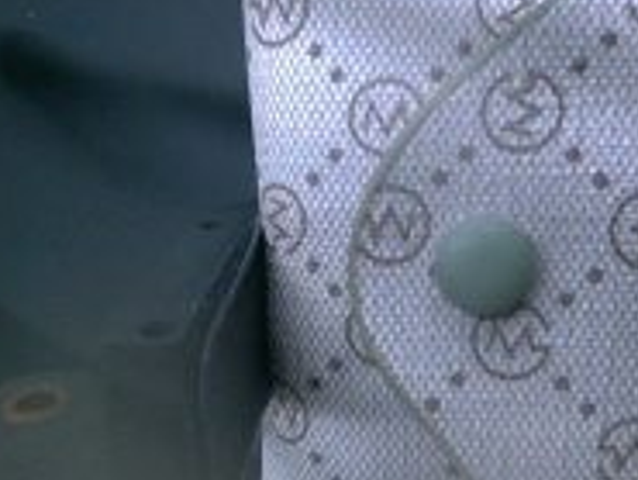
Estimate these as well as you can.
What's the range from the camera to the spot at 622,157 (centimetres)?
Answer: 7.1 centimeters.
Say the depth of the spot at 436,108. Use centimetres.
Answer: 7.5 centimeters.
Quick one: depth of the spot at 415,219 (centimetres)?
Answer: 7.8 centimeters.
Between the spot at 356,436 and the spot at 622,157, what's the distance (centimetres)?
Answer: 4.2 centimeters.
